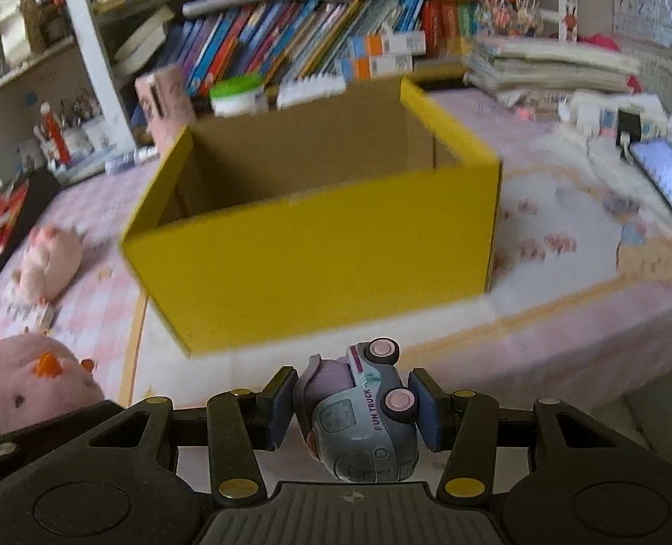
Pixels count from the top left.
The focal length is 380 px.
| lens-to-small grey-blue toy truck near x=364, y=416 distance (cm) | 11.8 |
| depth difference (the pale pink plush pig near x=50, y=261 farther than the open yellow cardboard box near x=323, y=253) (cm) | 12.6 |
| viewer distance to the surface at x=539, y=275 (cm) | 29.9 |
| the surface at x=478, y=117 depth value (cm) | 57.4 |
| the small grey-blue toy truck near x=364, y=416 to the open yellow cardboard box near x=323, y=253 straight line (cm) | 13.6 |
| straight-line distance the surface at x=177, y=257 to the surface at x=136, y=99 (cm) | 67.6 |
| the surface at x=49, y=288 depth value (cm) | 36.9 |
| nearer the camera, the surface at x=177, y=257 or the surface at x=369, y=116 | surface at x=177, y=257 |
